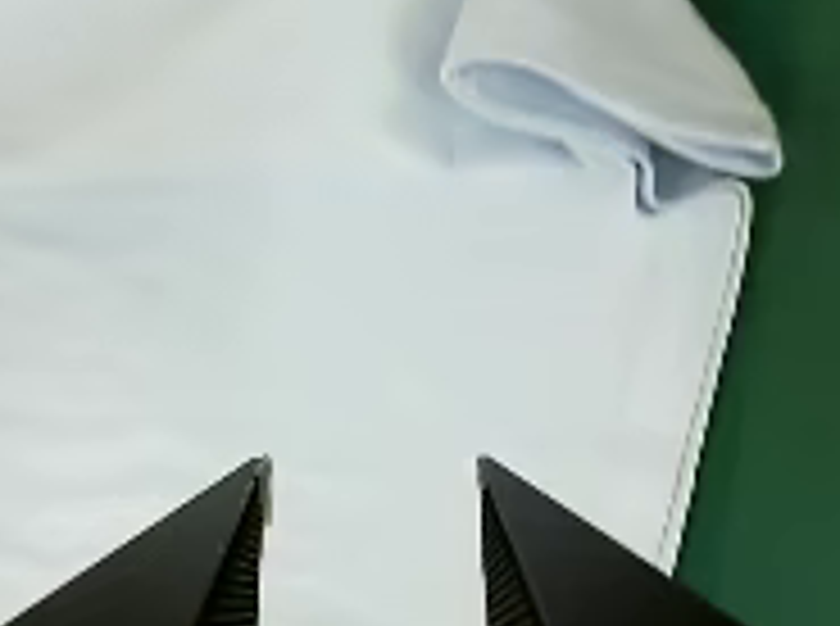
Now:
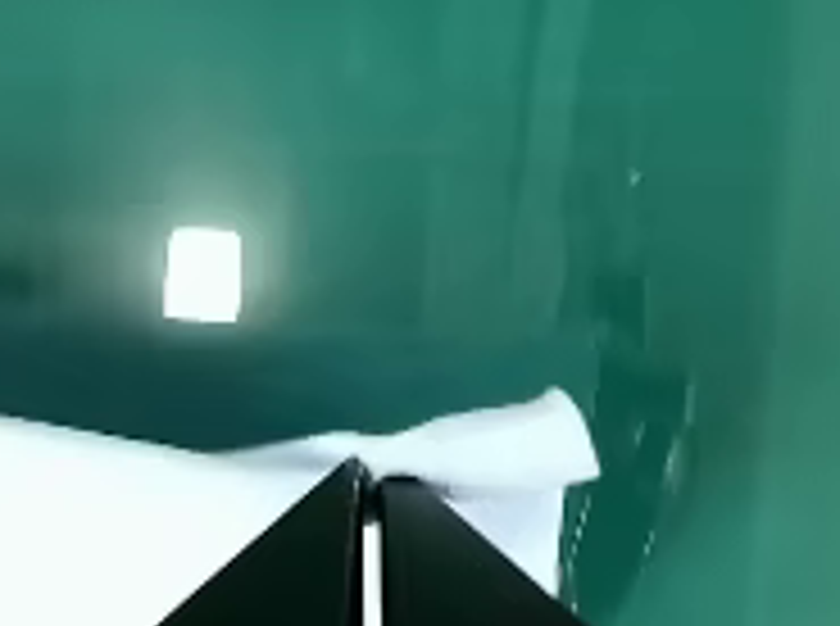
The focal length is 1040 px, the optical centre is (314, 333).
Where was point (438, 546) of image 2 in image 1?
on the gripper
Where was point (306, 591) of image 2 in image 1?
on the gripper
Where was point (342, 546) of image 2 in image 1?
on the gripper
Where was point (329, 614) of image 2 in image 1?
on the gripper
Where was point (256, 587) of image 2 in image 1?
on the gripper
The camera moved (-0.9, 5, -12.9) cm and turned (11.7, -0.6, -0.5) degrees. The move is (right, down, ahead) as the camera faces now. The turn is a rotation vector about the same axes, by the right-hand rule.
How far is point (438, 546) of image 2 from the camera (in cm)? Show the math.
Same point in image 1: it moves with the camera, so can't triangulate
Depth ≈ 13.3 cm
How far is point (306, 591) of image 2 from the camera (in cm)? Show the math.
Same point in image 1: it moves with the camera, so can't triangulate
Depth ≈ 11.8 cm
